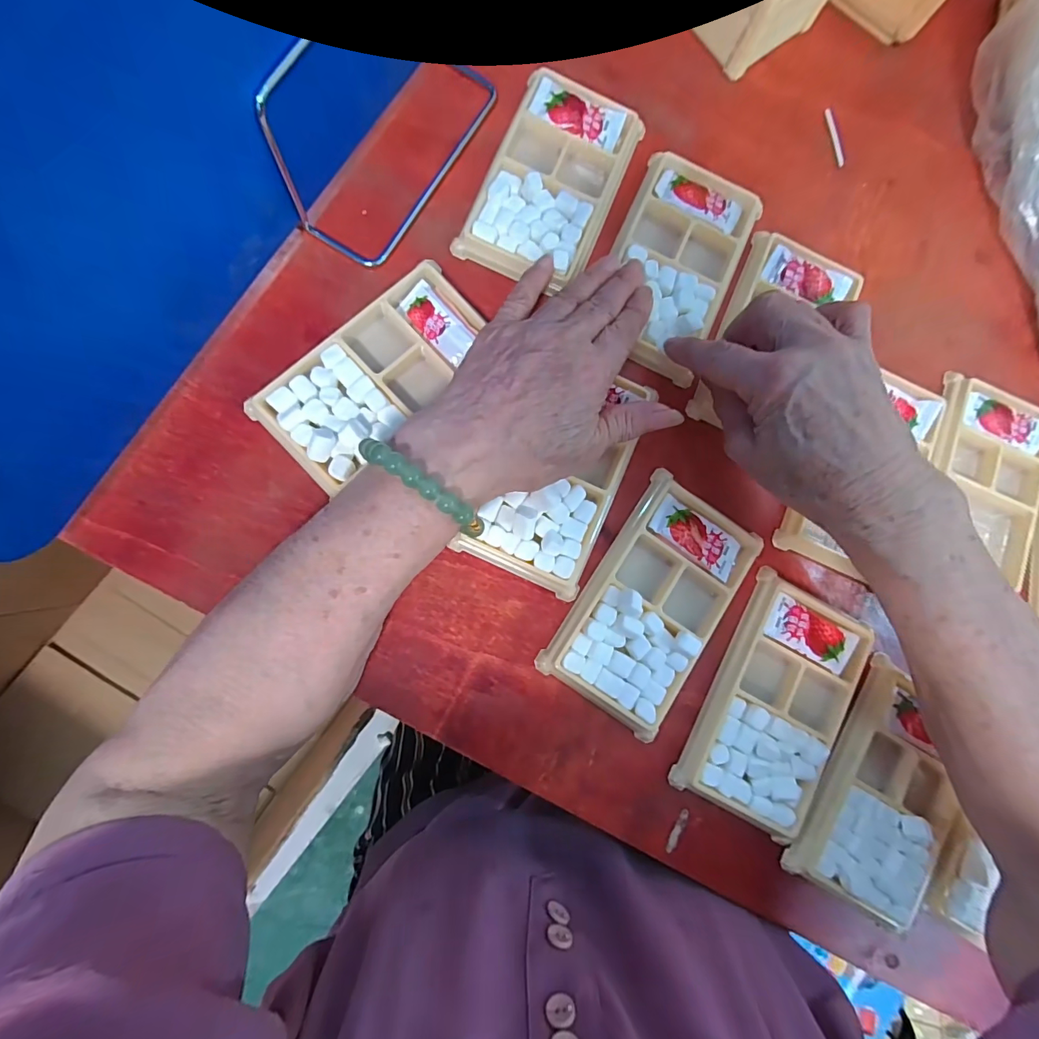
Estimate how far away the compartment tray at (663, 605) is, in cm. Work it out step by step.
Opposite edges: (713, 508), (590, 701)
True size ≈ 13.1 cm
Apparent size = √((713 − 590)² + (701 − 508)²) = 229 px
Focal length ≈ 460 px
Depth = focal length × true size / apparent size = 460 × 13.1 / 229 = 26.3 cm
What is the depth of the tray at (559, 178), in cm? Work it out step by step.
Opposite edges: (595, 93), (508, 277)
True size ≈ 12.6 cm
Apparent size = √((595 − 508)² + (277 − 93)²) = 204 px
Depth = focal length × true size / apparent size = 460 × 12.6 / 204 = 28.4 cm
